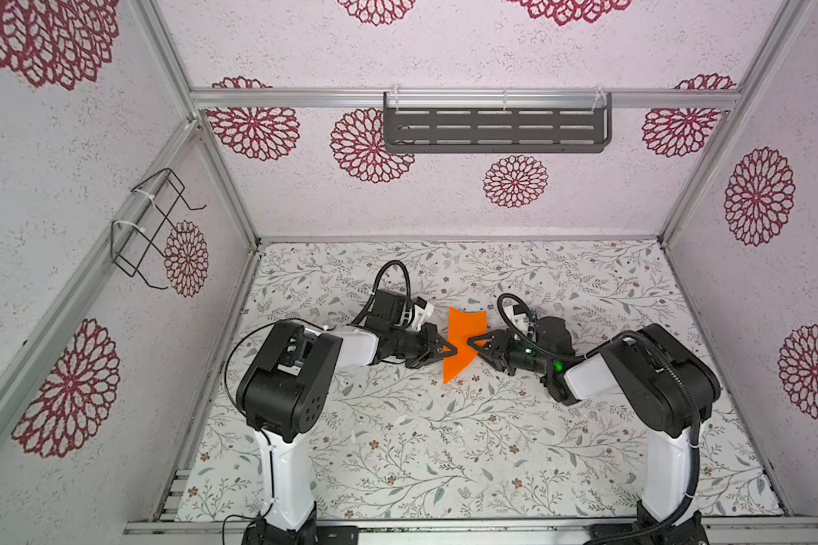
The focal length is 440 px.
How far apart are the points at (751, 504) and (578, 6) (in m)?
0.983
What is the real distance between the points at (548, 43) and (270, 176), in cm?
72.5
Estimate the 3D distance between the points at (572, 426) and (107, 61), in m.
1.081
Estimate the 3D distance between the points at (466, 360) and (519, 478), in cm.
25.3
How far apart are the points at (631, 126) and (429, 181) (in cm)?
50.3
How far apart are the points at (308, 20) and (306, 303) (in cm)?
61.7
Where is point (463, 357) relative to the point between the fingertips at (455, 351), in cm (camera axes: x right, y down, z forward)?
1.8, 1.0, -1.1
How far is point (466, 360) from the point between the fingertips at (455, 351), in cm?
3.1
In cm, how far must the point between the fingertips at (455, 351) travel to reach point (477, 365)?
6.1
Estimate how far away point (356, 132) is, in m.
1.033
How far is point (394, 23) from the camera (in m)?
0.846
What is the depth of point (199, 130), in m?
0.968
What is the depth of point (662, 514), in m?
0.637
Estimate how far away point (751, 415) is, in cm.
96.3
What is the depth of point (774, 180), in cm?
89.6
